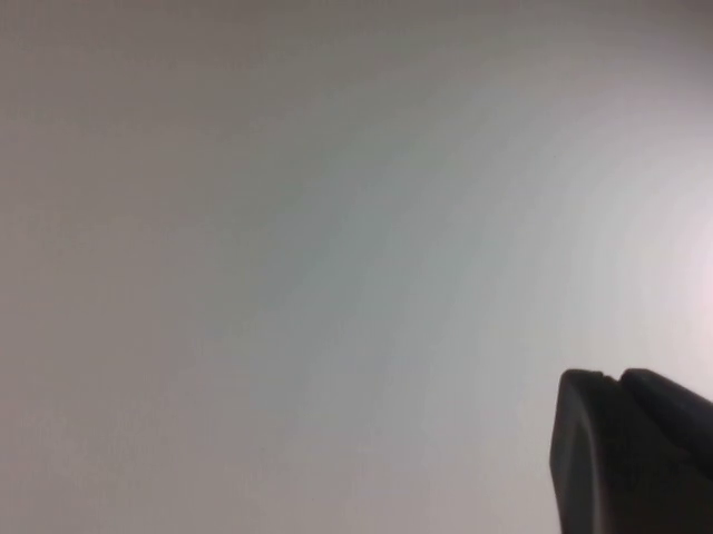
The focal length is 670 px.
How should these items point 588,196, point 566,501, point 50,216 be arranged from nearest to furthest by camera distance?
point 566,501 → point 50,216 → point 588,196

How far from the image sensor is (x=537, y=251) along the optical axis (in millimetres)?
519

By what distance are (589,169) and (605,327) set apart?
12.5cm

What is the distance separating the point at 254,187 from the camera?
1.526ft

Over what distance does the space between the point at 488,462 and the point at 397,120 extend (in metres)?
0.259

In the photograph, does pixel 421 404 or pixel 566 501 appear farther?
pixel 421 404

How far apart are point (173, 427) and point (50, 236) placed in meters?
0.144

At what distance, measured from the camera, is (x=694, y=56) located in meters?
0.574

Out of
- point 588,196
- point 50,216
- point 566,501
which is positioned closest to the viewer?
point 566,501

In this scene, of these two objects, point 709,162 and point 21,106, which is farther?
point 709,162

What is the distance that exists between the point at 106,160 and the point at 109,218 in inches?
1.52

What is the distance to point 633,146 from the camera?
0.549m

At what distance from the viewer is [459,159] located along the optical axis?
51.1 cm

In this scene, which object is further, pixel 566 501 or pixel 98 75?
pixel 98 75

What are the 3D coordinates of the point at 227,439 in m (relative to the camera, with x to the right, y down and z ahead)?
(-0.080, 0.108, 0.446)

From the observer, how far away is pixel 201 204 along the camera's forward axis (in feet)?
1.490

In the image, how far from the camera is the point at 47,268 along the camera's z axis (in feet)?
1.402

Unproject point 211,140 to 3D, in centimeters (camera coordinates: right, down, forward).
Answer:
(-9.4, -9.3, 46.2)

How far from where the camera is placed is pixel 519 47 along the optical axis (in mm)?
535

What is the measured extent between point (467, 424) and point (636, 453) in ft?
1.363

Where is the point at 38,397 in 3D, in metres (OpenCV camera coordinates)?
(-0.192, 0.076, 0.421)

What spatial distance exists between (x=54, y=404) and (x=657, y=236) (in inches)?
18.14

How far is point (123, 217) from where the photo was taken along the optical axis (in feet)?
1.448
